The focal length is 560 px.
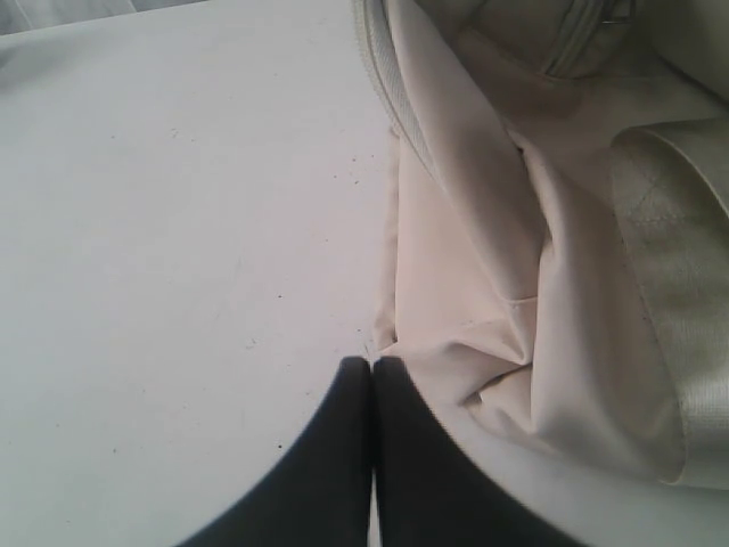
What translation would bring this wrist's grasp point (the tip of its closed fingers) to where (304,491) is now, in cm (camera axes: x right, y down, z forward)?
(-0.9, -0.1, -4.9)

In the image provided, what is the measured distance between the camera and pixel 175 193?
1.345 feet

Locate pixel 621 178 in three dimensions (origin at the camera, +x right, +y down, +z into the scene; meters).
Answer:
(0.099, -0.027, 0.217)

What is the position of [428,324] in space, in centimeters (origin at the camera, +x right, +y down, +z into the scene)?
(3.2, 3.7, 26.9)

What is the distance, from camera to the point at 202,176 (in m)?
0.419

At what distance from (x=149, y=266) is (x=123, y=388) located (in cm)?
9.1

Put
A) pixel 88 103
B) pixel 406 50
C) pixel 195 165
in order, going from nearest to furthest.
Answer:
pixel 406 50, pixel 195 165, pixel 88 103

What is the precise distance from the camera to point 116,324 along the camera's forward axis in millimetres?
324

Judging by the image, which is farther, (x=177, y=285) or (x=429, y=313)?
(x=177, y=285)

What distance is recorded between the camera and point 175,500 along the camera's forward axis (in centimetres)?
24.0

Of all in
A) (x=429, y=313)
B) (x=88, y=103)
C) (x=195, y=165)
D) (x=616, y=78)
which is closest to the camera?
(x=616, y=78)

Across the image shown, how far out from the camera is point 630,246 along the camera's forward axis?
0.211m

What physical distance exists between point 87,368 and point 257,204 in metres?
0.144

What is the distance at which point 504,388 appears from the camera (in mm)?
224

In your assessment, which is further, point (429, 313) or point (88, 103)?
point (88, 103)

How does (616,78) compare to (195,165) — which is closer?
(616,78)

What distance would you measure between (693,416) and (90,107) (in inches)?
21.56

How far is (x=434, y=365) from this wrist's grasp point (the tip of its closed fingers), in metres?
0.138

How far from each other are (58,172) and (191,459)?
31.3 centimetres

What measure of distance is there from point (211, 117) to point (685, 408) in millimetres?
415

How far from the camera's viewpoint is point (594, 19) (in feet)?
0.642

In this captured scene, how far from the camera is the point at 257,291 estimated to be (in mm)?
321

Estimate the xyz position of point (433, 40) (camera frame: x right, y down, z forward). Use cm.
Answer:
(2.3, -6.6, 18.0)

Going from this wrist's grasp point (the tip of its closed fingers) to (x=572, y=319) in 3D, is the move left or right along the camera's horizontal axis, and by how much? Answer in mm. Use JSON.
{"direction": "right", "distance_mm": 64}

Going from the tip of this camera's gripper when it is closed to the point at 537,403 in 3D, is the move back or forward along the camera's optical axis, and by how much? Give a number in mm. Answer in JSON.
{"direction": "forward", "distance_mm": 69}

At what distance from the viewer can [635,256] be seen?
0.686 ft

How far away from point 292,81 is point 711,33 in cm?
36.3
